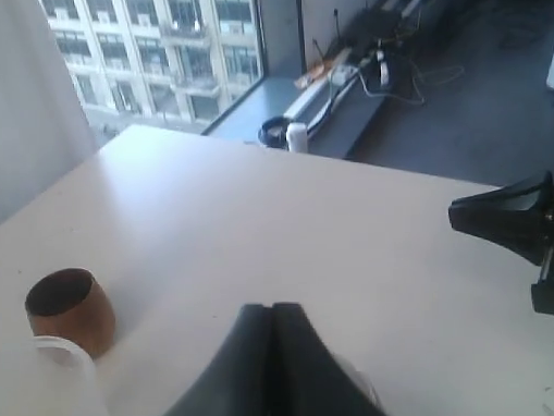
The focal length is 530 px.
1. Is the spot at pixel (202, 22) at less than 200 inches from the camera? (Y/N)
Y.
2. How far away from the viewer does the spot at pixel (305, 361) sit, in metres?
0.090 metres.
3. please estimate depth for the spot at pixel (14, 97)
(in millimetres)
752 millimetres.
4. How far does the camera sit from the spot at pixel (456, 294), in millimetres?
568 millimetres.
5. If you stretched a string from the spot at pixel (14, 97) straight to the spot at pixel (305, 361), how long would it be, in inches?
30.8 inches.
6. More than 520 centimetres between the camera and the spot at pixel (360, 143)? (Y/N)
N.
